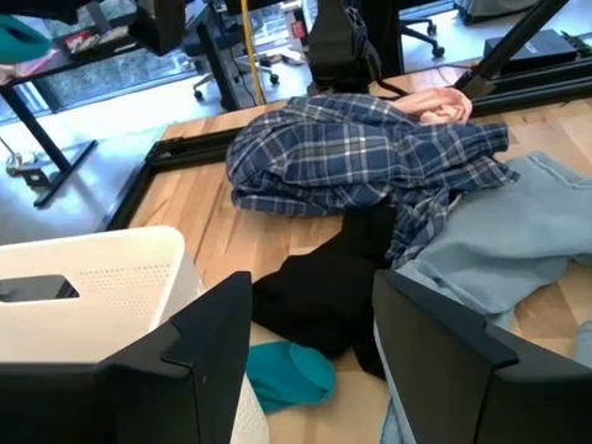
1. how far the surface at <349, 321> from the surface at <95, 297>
Approx. 0.21 m.
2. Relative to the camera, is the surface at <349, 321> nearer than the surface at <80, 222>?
Yes.
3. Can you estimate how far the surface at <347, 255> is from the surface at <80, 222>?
Approx. 2.23 m.
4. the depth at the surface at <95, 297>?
Approx. 0.26 m.
